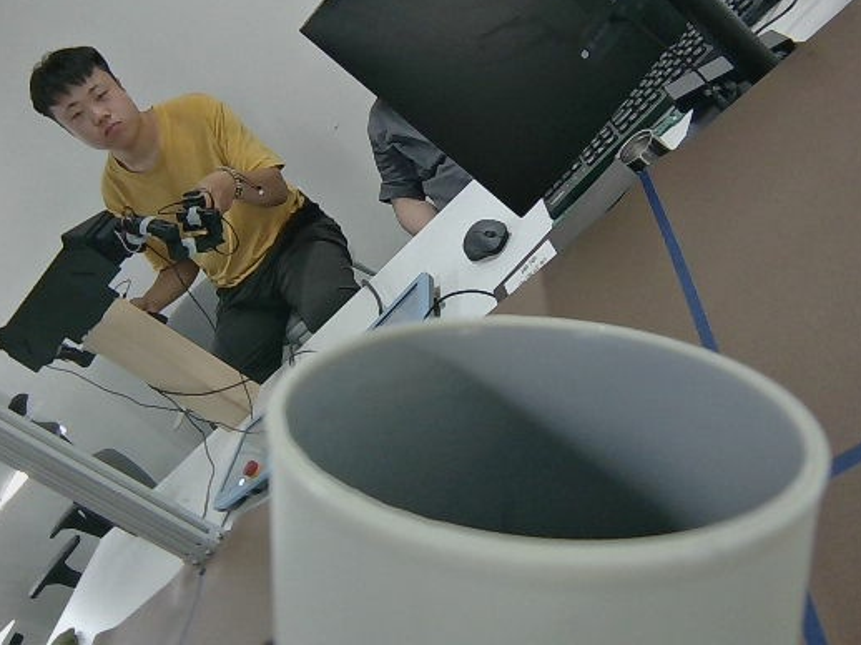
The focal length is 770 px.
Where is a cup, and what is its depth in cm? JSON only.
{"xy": [502, 479], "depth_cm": 15.2}
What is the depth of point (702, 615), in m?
0.084
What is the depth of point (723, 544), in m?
0.084
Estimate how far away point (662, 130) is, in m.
1.037
